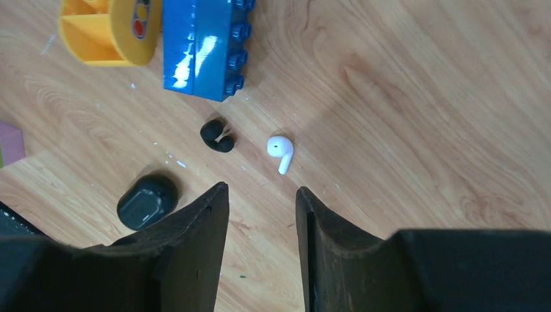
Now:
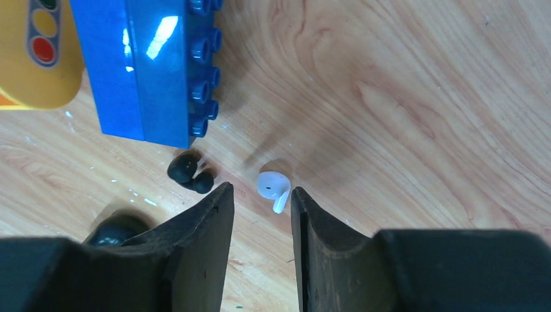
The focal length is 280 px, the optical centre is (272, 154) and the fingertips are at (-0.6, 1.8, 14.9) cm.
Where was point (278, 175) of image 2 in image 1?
[284, 139]
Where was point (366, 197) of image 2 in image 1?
[352, 163]
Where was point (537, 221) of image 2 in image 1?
[489, 189]
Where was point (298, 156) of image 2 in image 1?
[300, 125]
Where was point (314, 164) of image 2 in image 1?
[312, 132]
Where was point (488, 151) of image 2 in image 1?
[443, 124]
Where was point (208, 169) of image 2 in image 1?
[231, 134]
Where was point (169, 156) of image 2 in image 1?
[202, 122]
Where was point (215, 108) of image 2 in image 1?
[242, 81]
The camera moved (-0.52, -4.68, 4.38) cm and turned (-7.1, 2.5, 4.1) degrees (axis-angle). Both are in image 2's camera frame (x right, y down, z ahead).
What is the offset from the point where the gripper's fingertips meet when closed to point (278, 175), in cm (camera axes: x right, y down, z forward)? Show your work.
In image 1: (284, 139)
Lens distortion: small
Corrected for the turn = (284, 139) rotated by (7.1, -2.5, -4.1) degrees = (269, 103)
Parallax in y = 103 - 175 = -72 px
Pixels from centre = 103 - 154 = -51 px
Depth = (focal length · move down - pixels from centre · move ahead) / parallax = (280 · (-4.68) - (-51) · 4.38) / (-72) = (-1310.4 - (-223.38)) / (-72) = -1087.02 / (-72) = 15.1 cm
Right of the camera = (x - centre x) · depth / focal length = (278 - 272) · 15.1 / 280 = 0.3 cm
Down from the camera = (y - centre y) · depth / focal length = (175 - 154) · 15.1 / 280 = 1.1 cm
Offset = (right, down, depth) - fingertips = (0.3, 1.1, 15.1) - (-0.6, 1.8, 14.9) = (0.9, -0.7, 0.2) cm
Between the fingers? maybe
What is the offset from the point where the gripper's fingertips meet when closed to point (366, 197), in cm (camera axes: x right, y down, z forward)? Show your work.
In image 1: (352, 163)
Lens distortion: small
Corrected for the turn = (352, 163) rotated by (7.1, -2.5, -4.1) degrees = (338, 123)
Parallax in y = 123 - 197 = -74 px
Pixels from centre = 123 - 154 = -31 px
Depth = (focal length · move down - pixels from centre · move ahead) / parallax = (280 · (-4.68) - (-31) · 4.38) / (-74) = (-1310.4 - (-135.78)) / (-74) = -1174.62 / (-74) = 15.9 cm
Right of the camera = (x - centre x) · depth / focal length = (366 - 272) · 15.9 / 280 = 5.3 cm
Down from the camera = (y - centre y) · depth / focal length = (197 - 154) · 15.9 / 280 = 2.4 cm
Offset = (right, down, depth) - fingertips = (5.3, 2.4, 15.9) - (-0.6, 1.8, 14.9) = (5.9, 0.6, 1.0) cm
Between the fingers? no
